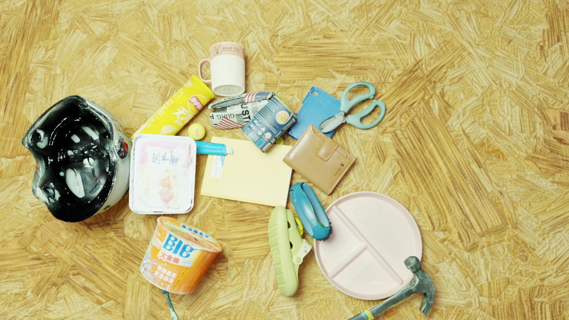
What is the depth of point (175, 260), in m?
0.802
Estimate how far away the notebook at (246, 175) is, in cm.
94.2
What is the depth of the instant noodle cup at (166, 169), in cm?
91.2
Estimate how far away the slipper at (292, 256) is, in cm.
87.6
